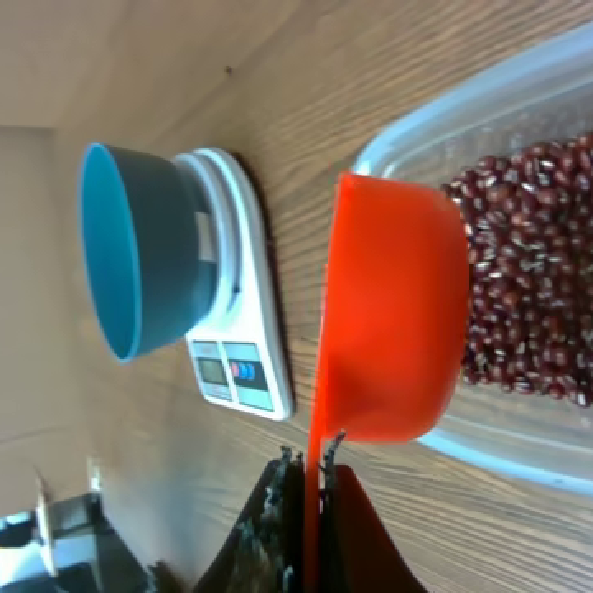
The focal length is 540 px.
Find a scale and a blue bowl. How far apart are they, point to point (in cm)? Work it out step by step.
Scale: pixel (234, 338), depth ≈ 43.0 cm
Blue bowl: pixel (150, 277), depth ≈ 34.9 cm
Difference in the image plane ≈ 6.2 cm
Depth difference = 43.0 − 34.9 = 8.1 cm
Total distance = √(difference in the image plane² + depth difference²) = √(6.2² + 8.1²) = 10.2 cm
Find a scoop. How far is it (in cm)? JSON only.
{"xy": [399, 270], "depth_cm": 10.3}
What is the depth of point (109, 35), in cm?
68.5
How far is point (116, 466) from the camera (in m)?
0.954
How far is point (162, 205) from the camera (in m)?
0.359
